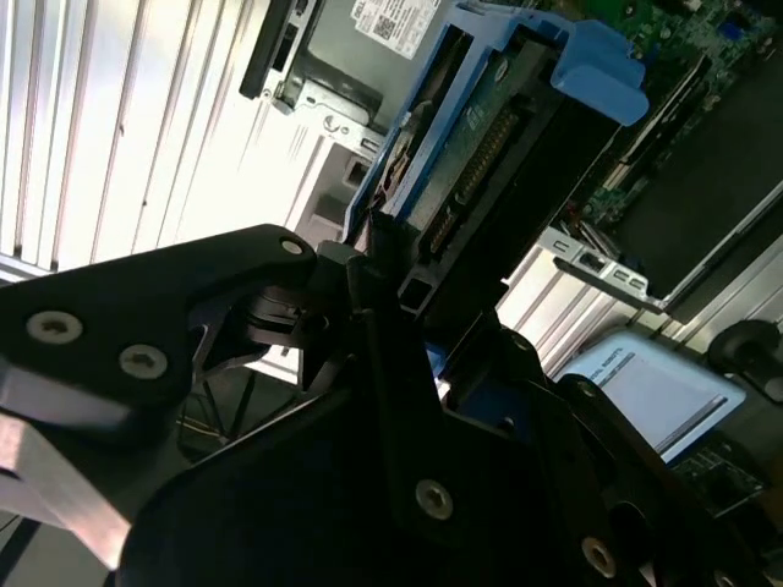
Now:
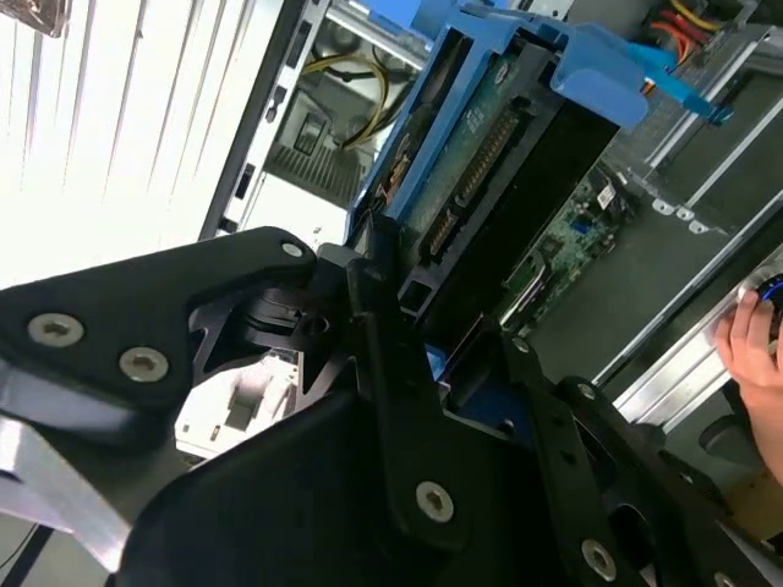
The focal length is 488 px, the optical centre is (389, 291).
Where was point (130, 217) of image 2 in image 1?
[172, 29]
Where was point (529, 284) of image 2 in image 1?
[681, 80]
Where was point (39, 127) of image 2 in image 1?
out of view
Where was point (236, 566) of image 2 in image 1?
on the gripper
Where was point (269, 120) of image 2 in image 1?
out of view
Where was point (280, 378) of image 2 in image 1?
hidden
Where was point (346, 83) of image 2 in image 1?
out of view
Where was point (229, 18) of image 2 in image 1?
out of view
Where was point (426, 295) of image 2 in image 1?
moved
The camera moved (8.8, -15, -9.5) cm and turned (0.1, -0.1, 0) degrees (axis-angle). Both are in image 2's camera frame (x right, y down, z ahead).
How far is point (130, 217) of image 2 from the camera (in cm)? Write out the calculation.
In image 1: (172, 29)
Lens distortion: small
Corrected for the turn = (172, 29) rotated by (-0.1, 0.1, 0) degrees = (173, 30)
Parallax in y = 30 - 217 = -187 px
Pixels from centre = 30 - 291 = -261 px
Depth = (focal length * move down - pixels from centre * move ahead) / parallax = (488 * (-15) - (-261) * (-9.5)) / (-187) = (-7320 - 2479.5) / (-187) = -9799.5 / (-187) = 52.4 cm
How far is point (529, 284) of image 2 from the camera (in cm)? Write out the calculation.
In image 1: (681, 80)
Lens distortion: small
Corrected for the turn = (681, 80) rotated by (-0.1, 0.1, 0) degrees = (682, 81)
Parallax in y = 81 - 284 = -203 px
Pixels from centre = 81 - 291 = -210 px
Depth = (focal length * move down - pixels from centre * move ahead) / parallax = (488 * (-15) - (-210) * (-9.5)) / (-203) = (-7320 - 1995) / (-203) = -9315 / (-203) = 45.9 cm
